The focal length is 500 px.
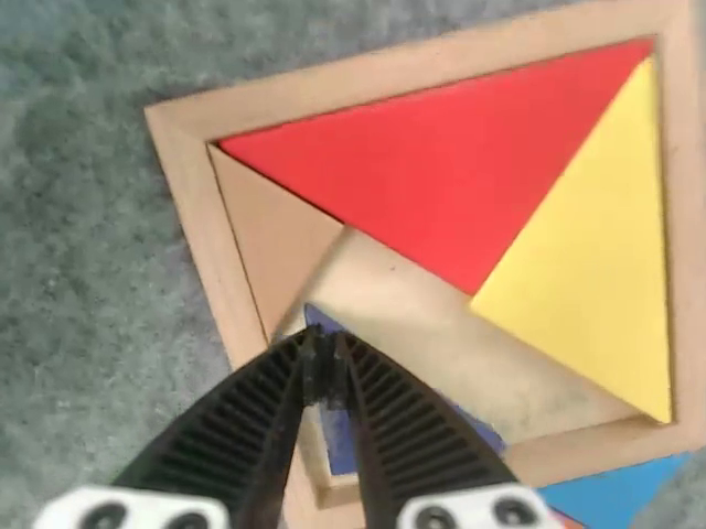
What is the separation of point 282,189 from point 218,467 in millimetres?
61

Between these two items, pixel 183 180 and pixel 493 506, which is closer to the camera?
pixel 493 506

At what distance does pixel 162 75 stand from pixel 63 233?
4.4 cm

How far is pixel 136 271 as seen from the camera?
0.406 ft

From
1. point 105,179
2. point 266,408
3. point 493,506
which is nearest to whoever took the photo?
point 493,506

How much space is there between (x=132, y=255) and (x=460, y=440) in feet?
0.288

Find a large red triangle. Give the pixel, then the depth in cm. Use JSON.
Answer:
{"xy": [441, 177], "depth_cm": 11.5}

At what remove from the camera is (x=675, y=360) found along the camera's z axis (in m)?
0.133

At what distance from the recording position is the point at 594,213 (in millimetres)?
120

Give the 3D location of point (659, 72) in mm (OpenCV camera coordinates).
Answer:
(68, -44, 114)

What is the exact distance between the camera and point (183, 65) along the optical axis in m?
0.113

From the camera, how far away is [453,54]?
0.110 m

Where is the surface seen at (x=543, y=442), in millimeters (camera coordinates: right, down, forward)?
(52, 51, 143)

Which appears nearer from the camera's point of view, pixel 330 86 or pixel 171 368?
pixel 330 86

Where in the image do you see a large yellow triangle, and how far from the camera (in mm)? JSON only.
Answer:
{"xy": [596, 287], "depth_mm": 125}

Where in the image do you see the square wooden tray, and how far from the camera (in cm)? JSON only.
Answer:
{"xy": [182, 165], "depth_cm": 11.1}

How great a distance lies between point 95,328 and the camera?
12.6 centimetres

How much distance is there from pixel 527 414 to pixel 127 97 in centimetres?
13.2

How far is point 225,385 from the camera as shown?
9.9 centimetres

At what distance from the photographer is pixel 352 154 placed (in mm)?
112
